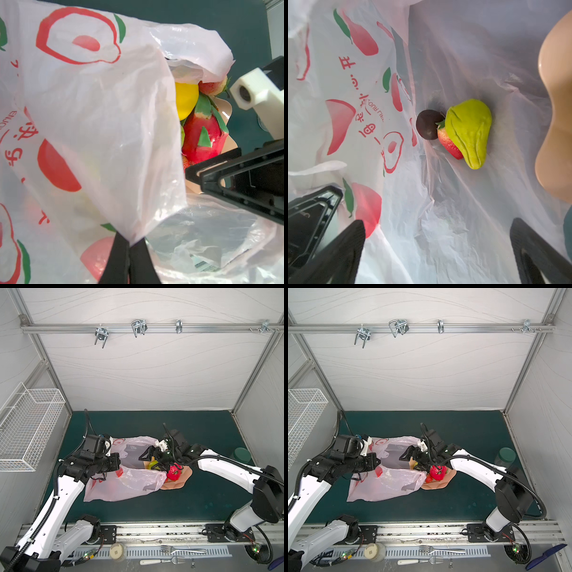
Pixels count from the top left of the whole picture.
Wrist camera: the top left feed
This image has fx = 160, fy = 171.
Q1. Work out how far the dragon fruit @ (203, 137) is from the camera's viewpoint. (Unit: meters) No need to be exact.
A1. About 0.31 meters from the camera.

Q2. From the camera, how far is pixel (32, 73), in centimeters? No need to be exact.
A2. 9 centimeters.

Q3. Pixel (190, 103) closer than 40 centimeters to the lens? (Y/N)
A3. Y

